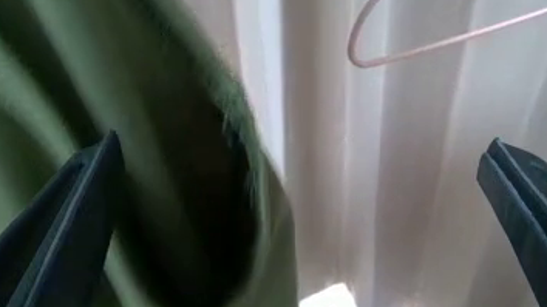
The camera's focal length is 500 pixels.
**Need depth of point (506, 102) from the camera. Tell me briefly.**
In this image, the depth of point (506, 102) is roughly 0.668m.

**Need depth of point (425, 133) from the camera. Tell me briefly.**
In this image, the depth of point (425, 133) is roughly 0.726m.

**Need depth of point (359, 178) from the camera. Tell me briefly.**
In this image, the depth of point (359, 178) is roughly 0.876m.

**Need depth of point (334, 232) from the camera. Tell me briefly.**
In this image, the depth of point (334, 232) is roughly 1.001m.

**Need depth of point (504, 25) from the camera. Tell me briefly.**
In this image, the depth of point (504, 25) is roughly 0.593m.

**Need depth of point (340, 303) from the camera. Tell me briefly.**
In this image, the depth of point (340, 303) is roughly 1.117m.

